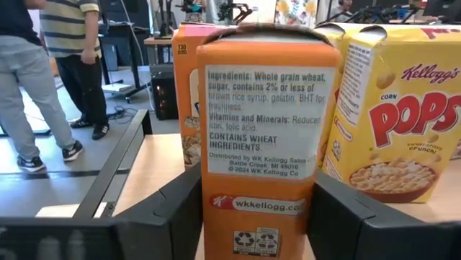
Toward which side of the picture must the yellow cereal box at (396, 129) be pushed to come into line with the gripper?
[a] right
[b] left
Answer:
b
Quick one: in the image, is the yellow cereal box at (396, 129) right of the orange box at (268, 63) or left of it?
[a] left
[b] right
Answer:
b
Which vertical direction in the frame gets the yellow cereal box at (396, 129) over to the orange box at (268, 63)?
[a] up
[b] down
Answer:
a
